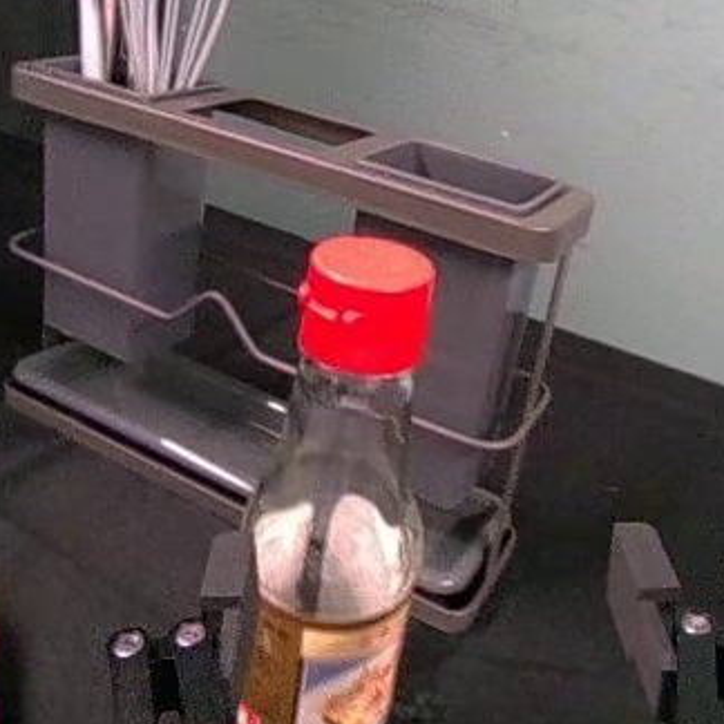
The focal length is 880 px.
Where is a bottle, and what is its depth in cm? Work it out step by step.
Pixel: (338, 557)
Edge pixels: (253, 497), (418, 509)
Apparent size = √((418 − 253)² + (509 − 497)²) = 165 px
Real size ≈ 4.1 cm
Depth = focal length × real size ÷ apparent size = 880 × 4.1 ÷ 165 = 21.9 cm
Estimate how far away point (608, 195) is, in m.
0.856
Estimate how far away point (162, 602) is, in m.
0.315
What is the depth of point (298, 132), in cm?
37.0
